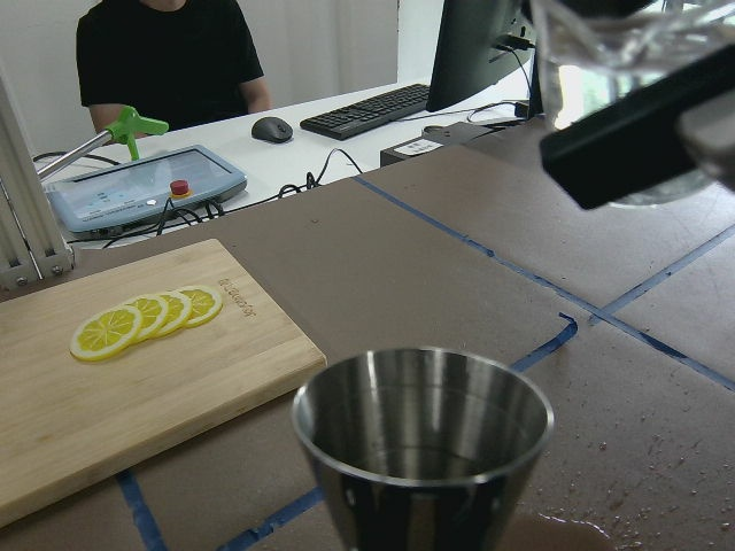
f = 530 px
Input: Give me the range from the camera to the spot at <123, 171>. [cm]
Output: 98.0 centimeters.
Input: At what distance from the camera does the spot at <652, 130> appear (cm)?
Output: 10.0 centimeters.
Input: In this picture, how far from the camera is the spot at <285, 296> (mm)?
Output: 517 millimeters.
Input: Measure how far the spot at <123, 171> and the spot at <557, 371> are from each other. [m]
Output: 0.861 meters.
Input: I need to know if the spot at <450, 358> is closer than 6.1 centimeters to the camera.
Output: No.
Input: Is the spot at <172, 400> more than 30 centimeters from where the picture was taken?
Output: Yes.
